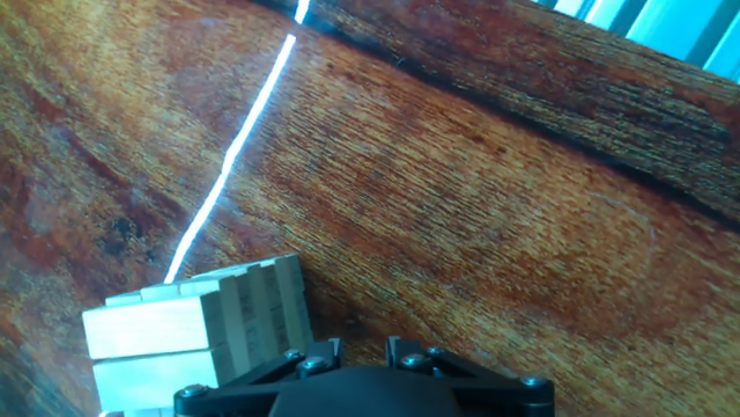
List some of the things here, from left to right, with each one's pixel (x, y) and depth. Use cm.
wooden block: [124, 299], 27.8 cm
wooden block: [150, 381], 26.2 cm
wooden block: [160, 291], 27.4 cm
wooden block: [183, 323], 25.3 cm
wooden block: [227, 289], 26.7 cm
wooden block: [256, 350], 28.4 cm
wooden block: [269, 275], 31.0 cm
wooden block: [278, 316], 31.1 cm
wooden block: [290, 289], 33.0 cm

